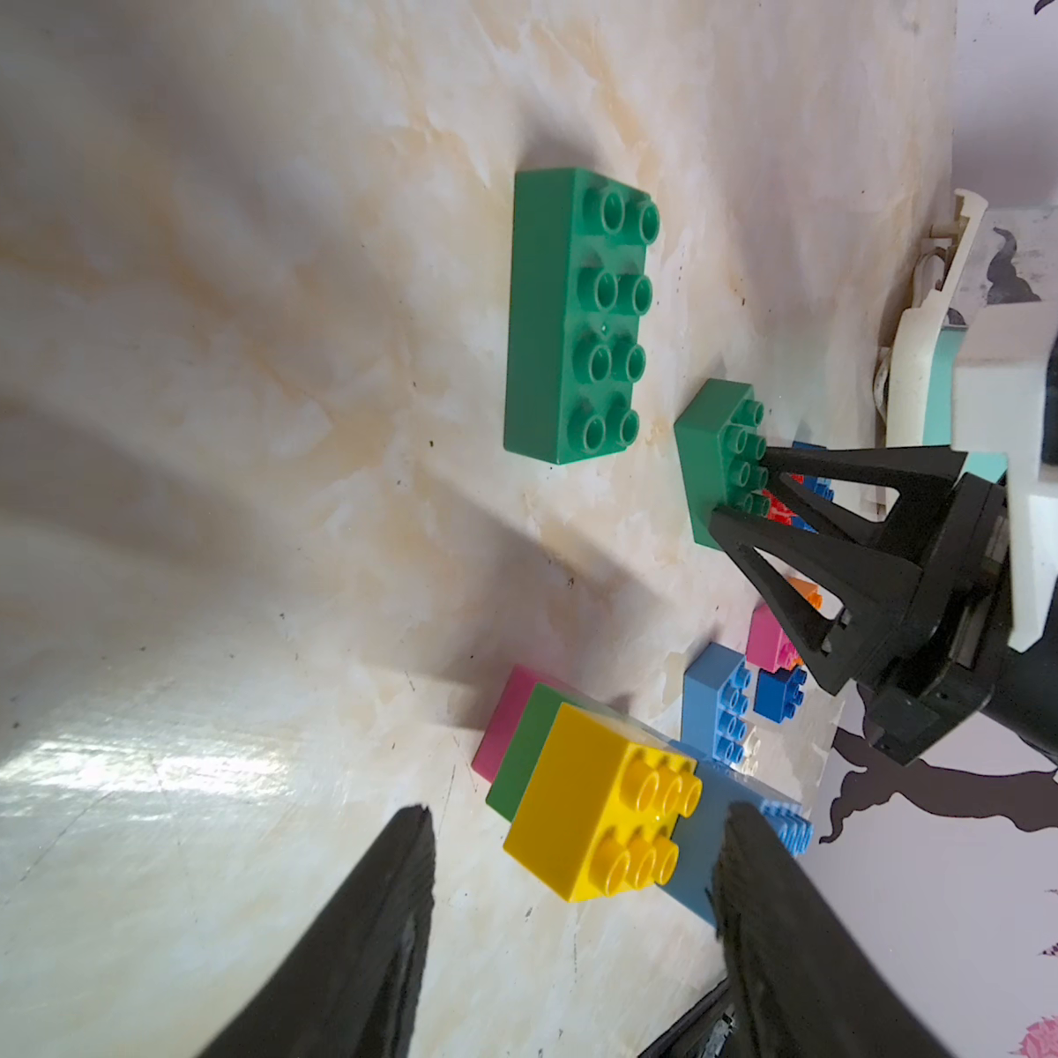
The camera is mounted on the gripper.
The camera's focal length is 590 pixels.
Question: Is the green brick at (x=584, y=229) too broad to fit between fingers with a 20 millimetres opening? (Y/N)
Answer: Y

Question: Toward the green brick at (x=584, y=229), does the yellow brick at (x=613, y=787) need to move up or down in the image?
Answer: up

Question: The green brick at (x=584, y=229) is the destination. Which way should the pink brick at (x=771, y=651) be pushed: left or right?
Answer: left

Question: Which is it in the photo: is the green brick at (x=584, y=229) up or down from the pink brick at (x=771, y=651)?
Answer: up

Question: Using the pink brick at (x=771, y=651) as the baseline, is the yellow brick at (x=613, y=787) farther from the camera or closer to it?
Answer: closer

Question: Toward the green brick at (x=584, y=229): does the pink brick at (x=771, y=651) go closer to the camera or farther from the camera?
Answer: closer

